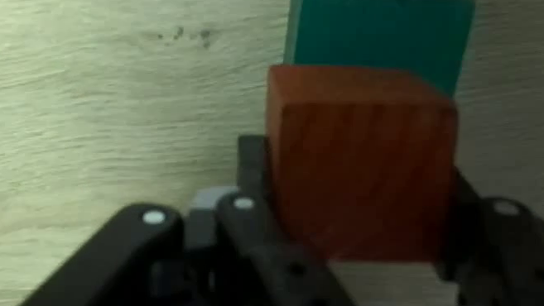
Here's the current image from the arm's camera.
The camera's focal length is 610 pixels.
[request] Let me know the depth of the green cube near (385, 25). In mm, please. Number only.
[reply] 179
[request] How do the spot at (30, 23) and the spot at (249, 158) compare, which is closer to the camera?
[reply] spot at (249, 158)
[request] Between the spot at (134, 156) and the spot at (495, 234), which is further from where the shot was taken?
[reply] spot at (134, 156)
